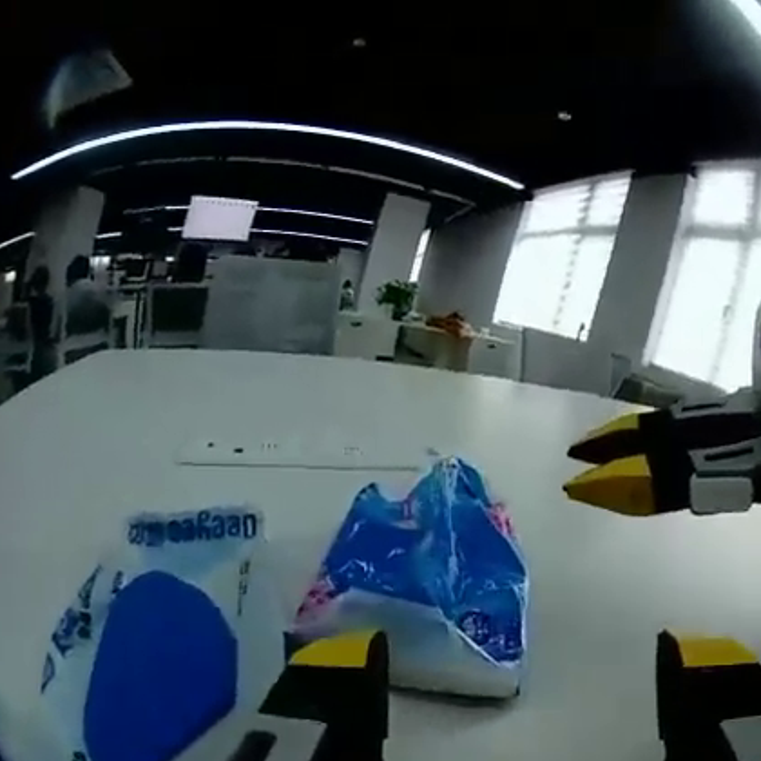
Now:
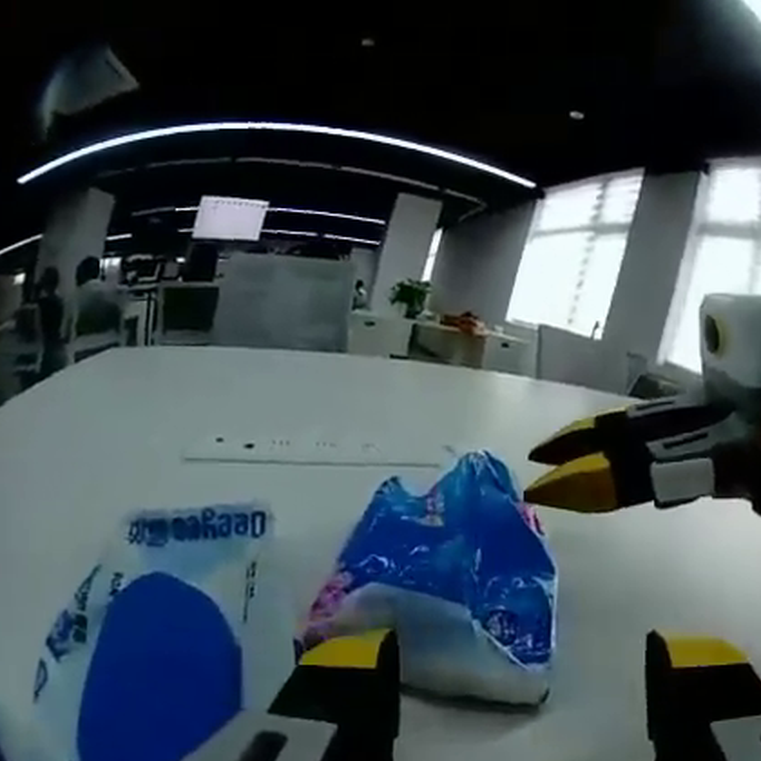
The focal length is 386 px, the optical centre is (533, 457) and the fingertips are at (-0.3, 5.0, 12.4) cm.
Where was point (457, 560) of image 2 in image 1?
[431, 564]
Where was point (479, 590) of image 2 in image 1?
[454, 592]
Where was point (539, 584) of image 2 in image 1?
[510, 586]
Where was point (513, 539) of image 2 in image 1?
[485, 543]
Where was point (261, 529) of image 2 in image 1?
[253, 531]
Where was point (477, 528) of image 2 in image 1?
[449, 532]
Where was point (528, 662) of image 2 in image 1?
[500, 660]
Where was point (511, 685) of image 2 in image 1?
[485, 682]
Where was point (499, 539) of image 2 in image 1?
[471, 543]
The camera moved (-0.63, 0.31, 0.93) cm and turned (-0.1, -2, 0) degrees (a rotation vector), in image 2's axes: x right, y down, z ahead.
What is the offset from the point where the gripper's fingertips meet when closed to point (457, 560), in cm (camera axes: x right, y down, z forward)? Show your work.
Same point in image 1: (431, 564)
Lens distortion: too large to triangulate
Estimated depth ≈ 14.3 cm
Right of the camera ≈ -2.9 cm
Down from the camera ≈ 4.0 cm
Offset = (right, down, depth) − fingertips = (-2.9, 4.0, 14.3) − (-0.3, 5.0, 12.4) = (-2.6, -1.0, 1.9) cm
Would closing now pinch that exact spot? no
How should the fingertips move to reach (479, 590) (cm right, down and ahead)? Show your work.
Same point in image 1: (454, 592)
Lens distortion: too large to triangulate
Estimated depth ≈ 14.3 cm
Right of the camera ≈ -2.1 cm
Down from the camera ≈ 5.2 cm
Offset = (right, down, depth) − fingertips = (-2.1, 5.2, 14.3) − (-0.3, 5.0, 12.4) = (-1.8, 0.2, 1.9) cm
Would closing now pinch that exact spot? no
